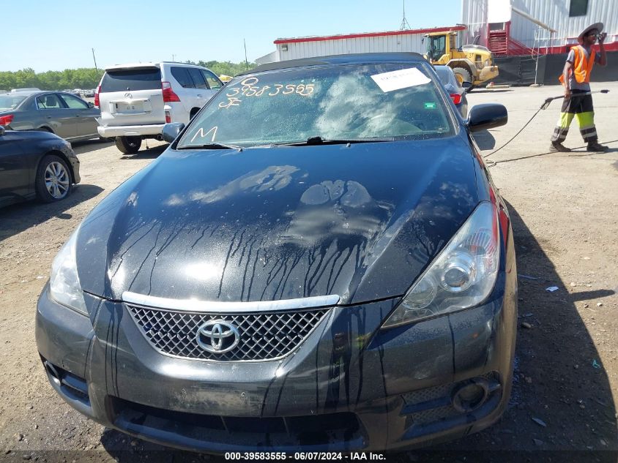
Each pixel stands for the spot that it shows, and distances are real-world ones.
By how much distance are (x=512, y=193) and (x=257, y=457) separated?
4.67m

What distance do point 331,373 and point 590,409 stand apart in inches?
54.0

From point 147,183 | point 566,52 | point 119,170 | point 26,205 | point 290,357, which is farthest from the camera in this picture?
point 566,52

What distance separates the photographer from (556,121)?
10989mm

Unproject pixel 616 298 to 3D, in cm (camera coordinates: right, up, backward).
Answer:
(194, -42, -296)

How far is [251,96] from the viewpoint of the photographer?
3228 millimetres

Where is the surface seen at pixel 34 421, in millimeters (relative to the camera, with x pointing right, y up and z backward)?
(-1296, -900, -2214)

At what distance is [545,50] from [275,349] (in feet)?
102

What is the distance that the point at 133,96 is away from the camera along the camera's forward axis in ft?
28.8

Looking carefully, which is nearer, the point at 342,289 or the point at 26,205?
the point at 342,289

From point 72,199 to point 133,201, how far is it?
4.75 metres

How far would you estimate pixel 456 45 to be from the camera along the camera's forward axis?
27382 mm

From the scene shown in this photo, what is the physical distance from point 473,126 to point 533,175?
3.44 meters

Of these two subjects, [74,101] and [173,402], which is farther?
[74,101]

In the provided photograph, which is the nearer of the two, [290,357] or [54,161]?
[290,357]

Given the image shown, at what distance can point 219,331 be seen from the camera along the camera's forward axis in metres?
1.49

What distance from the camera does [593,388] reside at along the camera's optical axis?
7.17 feet

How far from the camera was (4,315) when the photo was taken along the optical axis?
129 inches

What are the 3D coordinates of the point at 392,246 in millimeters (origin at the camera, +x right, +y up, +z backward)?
(292, -54, -1634)

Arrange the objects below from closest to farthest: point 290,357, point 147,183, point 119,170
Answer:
point 290,357, point 147,183, point 119,170

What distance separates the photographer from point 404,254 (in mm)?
1610

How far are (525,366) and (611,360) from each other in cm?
44

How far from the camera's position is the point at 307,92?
308cm
